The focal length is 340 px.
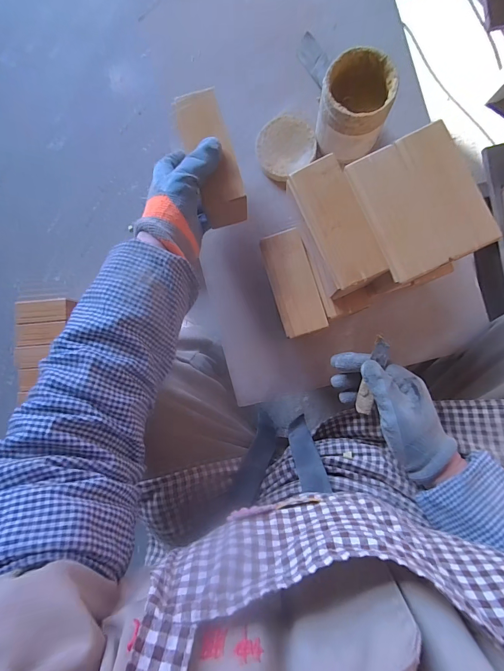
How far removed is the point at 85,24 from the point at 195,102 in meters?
0.880

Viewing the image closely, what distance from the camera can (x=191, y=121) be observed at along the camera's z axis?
0.366 meters

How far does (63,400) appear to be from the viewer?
0.255 meters

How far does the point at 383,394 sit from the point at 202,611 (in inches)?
9.86

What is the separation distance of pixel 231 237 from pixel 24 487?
1.178 ft

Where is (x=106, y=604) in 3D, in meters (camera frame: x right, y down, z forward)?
(-0.085, 0.158, 0.197)

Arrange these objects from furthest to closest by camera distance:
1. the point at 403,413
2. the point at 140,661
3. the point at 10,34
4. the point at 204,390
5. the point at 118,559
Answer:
the point at 10,34 → the point at 204,390 → the point at 403,413 → the point at 118,559 → the point at 140,661

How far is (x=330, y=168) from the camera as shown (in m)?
0.321

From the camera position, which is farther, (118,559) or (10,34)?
(10,34)

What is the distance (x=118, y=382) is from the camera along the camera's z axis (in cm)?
27.8

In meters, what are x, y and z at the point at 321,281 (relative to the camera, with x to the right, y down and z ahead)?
(0.082, -0.064, 0.396)

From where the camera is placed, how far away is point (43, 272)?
35.72 inches

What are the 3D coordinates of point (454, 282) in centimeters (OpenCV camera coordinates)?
(27.3, -7.2, 45.3)

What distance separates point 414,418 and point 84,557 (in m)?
0.300

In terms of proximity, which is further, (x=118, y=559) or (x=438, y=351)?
(x=438, y=351)

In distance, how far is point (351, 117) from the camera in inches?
14.82

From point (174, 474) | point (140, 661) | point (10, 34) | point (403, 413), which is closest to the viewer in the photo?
point (140, 661)

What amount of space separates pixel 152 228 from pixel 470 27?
1.034 metres

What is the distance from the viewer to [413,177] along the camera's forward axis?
0.321m

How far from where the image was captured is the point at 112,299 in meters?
0.291

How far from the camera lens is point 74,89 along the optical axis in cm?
91.0

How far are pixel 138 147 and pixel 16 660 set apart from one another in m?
1.026

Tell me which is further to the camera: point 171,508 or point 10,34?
point 10,34
